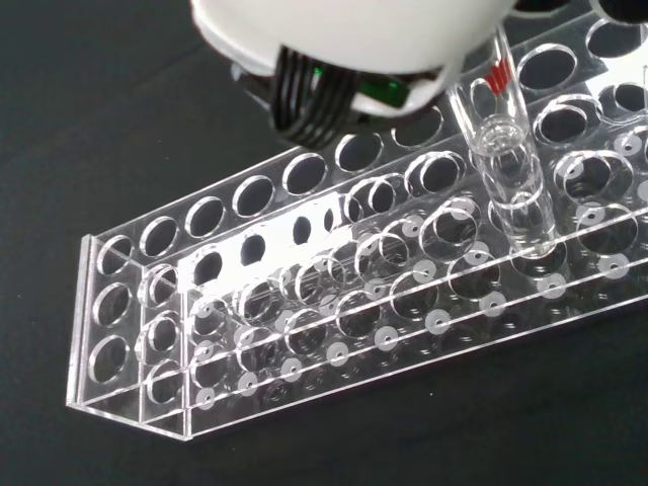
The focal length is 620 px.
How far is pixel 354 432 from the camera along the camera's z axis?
10.31 inches

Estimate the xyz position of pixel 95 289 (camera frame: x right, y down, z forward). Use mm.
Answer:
(-99, 19, 267)

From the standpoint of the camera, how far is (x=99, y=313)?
0.860ft

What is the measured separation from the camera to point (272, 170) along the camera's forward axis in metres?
0.252

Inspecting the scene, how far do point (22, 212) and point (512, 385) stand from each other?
14.11 inches

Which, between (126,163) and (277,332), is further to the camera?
(126,163)

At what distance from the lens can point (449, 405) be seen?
249 millimetres

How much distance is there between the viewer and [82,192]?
0.420 meters

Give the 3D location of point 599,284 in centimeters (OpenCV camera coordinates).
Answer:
(10.6, 1.6, 24.3)

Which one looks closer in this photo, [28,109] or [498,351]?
[498,351]

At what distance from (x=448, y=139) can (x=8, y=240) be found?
1.085ft

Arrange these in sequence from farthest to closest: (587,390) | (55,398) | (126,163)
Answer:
(126,163) > (55,398) > (587,390)

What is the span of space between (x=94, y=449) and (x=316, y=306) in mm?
153

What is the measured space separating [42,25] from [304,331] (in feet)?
1.410

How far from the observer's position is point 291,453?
0.889 ft

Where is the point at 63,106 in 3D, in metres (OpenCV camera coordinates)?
(-0.202, -0.105, 0.477)

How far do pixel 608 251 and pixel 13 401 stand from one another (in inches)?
12.88

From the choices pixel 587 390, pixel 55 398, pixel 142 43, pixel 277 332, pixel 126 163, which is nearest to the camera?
pixel 587 390

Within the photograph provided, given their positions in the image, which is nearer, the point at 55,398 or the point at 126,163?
the point at 55,398

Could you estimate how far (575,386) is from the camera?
0.760 feet

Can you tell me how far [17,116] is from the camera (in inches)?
19.78

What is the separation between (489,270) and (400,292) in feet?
0.130

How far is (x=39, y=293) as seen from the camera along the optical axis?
39.4 cm
